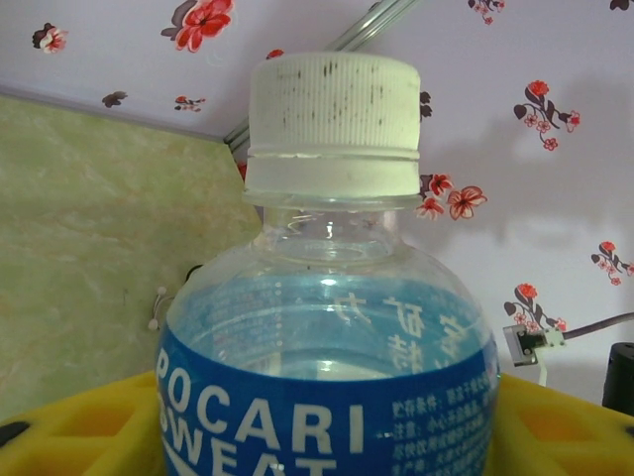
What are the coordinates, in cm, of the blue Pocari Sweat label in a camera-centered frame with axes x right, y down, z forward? (-1.2, 2.6, 5.5)
